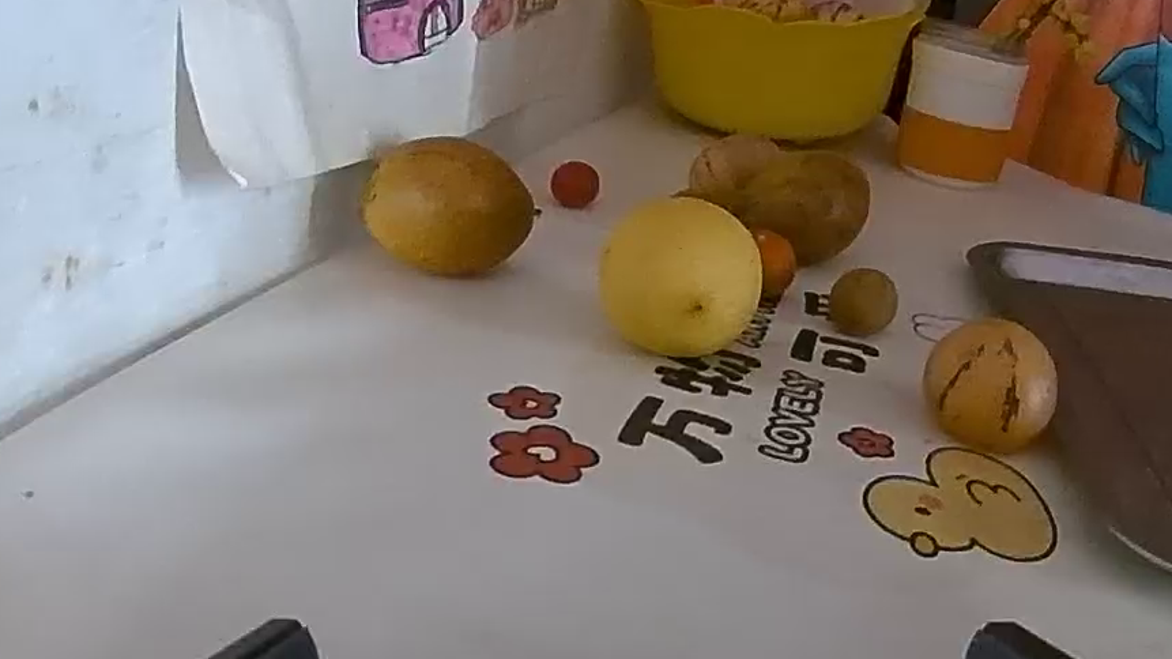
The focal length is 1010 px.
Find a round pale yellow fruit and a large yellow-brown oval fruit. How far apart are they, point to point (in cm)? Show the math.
Round pale yellow fruit: pixel (682, 267), depth ≈ 32.9 cm
Large yellow-brown oval fruit: pixel (447, 204), depth ≈ 37.1 cm
Difference across the image ≈ 9.1 cm
Depth difference = 37.1 − 32.9 = 4.2 cm
Straight-line distance = √(difference across the image² + depth difference²) = √(9.1² + 4.2²) = 10.0 cm
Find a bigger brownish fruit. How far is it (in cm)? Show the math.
Position in the image: (810, 199)
Edges: (769, 162), (849, 242)
Size in the image = √((849 − 769)² + (242 − 162)²) = 113 px
Physical size ≈ 5.2 cm
Depth = focal length × physical size / size in the image = 1010 × 5.2 / 113 = 46.5 cm
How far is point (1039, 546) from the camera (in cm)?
27.3
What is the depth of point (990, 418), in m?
0.313
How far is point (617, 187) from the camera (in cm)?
54.4
